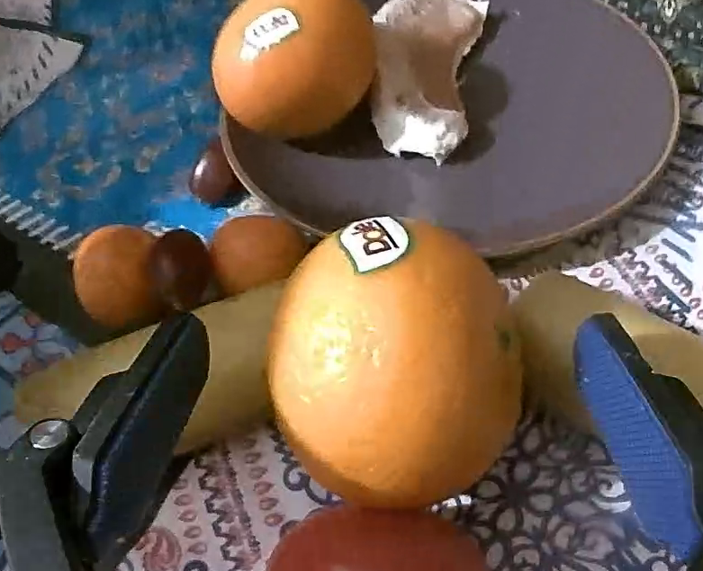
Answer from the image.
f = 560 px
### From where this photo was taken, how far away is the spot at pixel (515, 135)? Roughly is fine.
The camera is 21 cm from the spot at pixel (515, 135).

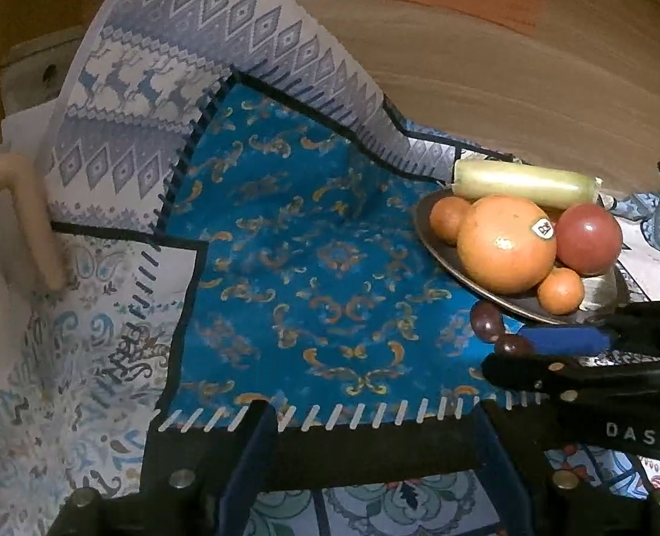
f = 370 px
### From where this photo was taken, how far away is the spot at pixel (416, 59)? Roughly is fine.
The camera is 31 cm from the spot at pixel (416, 59).

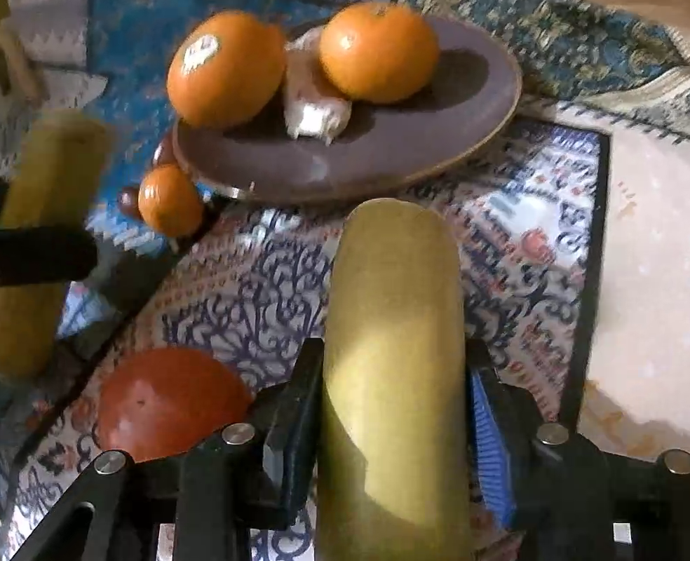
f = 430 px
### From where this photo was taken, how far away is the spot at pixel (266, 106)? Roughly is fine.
The camera is 23 cm from the spot at pixel (266, 106).

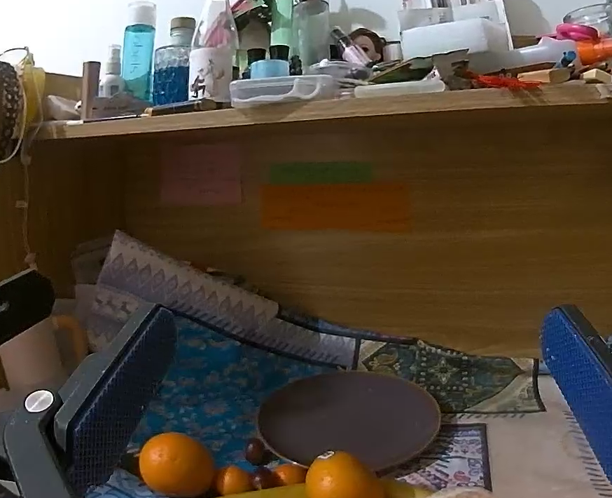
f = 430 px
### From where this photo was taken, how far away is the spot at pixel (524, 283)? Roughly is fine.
The camera is 49 cm from the spot at pixel (524, 283).

